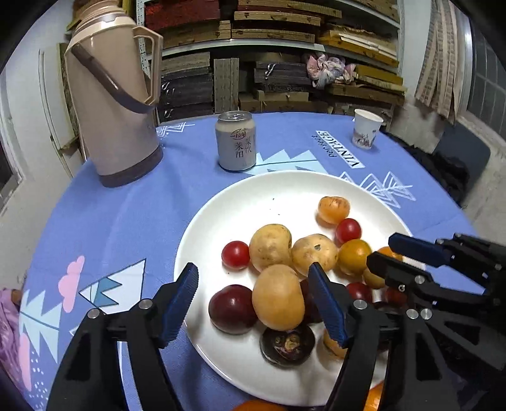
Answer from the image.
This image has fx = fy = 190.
Ignore everything else; how wide is the drink can, in centimetres? Answer in a sentence. It's about 6.3 cm across.
Which is closer to where the photo was taken from, the tan fruit or the drink can? Answer in a sentence. The tan fruit is closer to the camera.
How far is the white plate at (221, 221) located from the drink can at (236, 142), in centimetres? Answer in a sentence. My estimate is 13.2 cm.
Compare the paper cup with the blue tablecloth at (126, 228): which one is closer to the camera? Tell me briefly. The blue tablecloth, it seems.
Which of the dark plum and the white plate is at the greater distance from the camera? Tell me briefly. The white plate.
